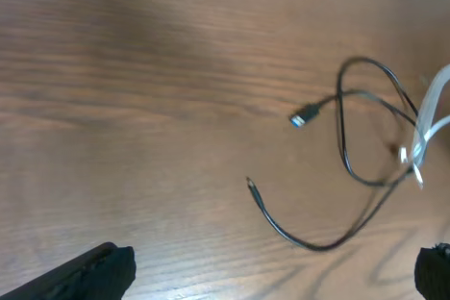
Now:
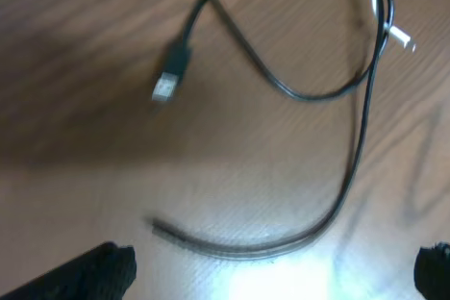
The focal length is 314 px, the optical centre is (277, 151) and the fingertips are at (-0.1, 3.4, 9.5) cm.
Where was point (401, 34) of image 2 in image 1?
[419, 176]
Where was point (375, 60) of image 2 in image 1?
[400, 180]
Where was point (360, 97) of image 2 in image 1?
[379, 194]
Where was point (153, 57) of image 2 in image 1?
[298, 106]
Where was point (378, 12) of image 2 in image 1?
[415, 157]
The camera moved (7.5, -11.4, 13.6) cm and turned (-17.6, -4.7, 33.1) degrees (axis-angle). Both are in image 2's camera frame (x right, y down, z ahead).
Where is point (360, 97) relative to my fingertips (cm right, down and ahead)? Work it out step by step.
In image 1: (379, 194)
Lens distortion: small
Without the rotation = (379, 194) rotated by (17.6, 4.7, -33.1) degrees = (390, 27)
Parallax in y = 27 - 97 = -70 px
Pixels from centre = 27 - 151 = -124 px
Depth = (focal length * move down - pixels from centre * move ahead) / parallax = (314 * (-11.4) - (-124) * 13.6) / (-70) = (-3579.6 - (-1686.4)) / (-70) = -1893.2 / (-70) = 27.0 cm
Right of the camera = (x - centre x) * depth / focal length = (360 - 277) * 27.0 / 314 = 7.1 cm
Down from the camera = (y - centre y) * depth / focal length = (97 - 151) * 27.0 / 314 = -4.6 cm
From the fingertips = (right, down, depth) - fingertips = (7.1, -4.6, 27.0) - (-0.1, 3.4, 9.5) = (7.2, -8.0, 17.5) cm
Is that point where the fingertips would close? no
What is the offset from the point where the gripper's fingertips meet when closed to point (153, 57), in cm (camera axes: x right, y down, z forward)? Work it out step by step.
In image 1: (298, 106)
Lens distortion: small
Without the rotation = (298, 106) rotated by (17.6, 4.7, -33.1) degrees = (266, -8)
Parallax in x = 266 - 153 = 113 px
Pixels from centre = 266 - 277 = -11 px
Depth = (focal length * move right - pixels from centre * move ahead) / parallax = (314 * 7.5 - (-11) * 13.6) / 113 = (2355 - (-149.6)) / 113 = 2504.6 / 113 = 22.2 cm
Right of the camera = (x - centre x) * depth / focal length = (153 - 277) * 22.2 / 314 = -8.8 cm
Down from the camera = (y - centre y) * depth / focal length = (57 - 151) * 22.2 / 314 = -6.6 cm
From the fingertips = (right, down, depth) - fingertips = (-8.8, -6.6, 22.2) - (-0.1, 3.4, 9.5) = (-8.7, -10.0, 12.7) cm
Is that point where the fingertips would close? no
